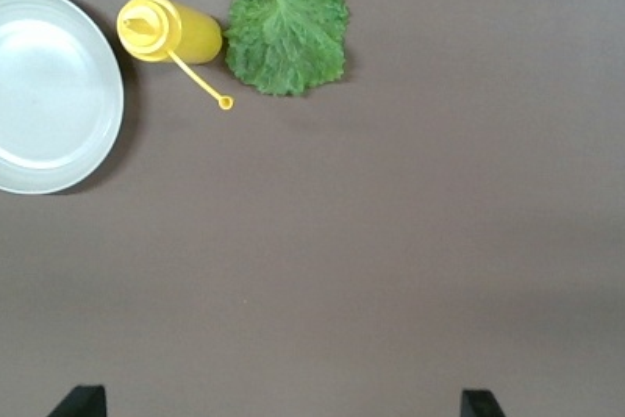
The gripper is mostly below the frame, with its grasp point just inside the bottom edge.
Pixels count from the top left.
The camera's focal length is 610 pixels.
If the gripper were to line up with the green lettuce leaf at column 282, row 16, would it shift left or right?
Left

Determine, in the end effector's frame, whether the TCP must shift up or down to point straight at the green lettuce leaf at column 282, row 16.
Up

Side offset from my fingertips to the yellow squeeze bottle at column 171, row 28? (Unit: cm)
Left by 10.0 cm

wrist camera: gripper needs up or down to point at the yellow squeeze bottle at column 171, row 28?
Up

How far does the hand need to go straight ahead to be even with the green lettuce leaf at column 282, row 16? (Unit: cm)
40.4 cm

